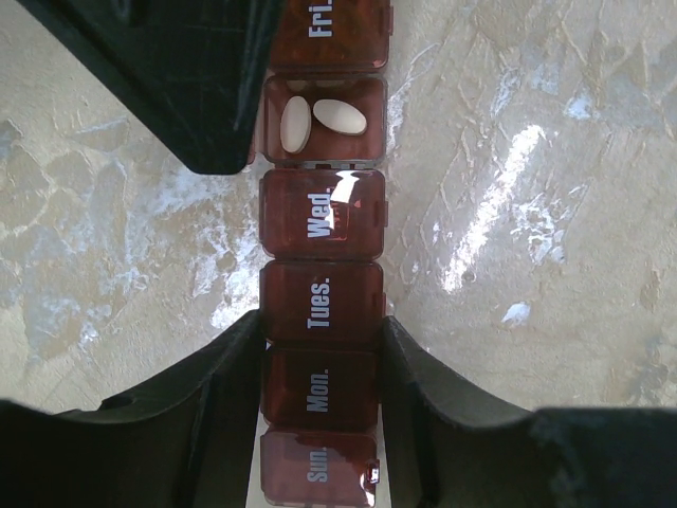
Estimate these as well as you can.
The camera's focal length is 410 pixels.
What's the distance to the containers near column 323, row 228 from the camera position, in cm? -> ~12.8cm
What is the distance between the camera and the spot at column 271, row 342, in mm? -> ~136mm
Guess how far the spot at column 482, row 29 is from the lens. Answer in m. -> ~0.143m
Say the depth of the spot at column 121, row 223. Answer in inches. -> ~6.1in
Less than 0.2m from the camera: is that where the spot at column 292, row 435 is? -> yes
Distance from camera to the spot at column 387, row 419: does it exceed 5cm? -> yes
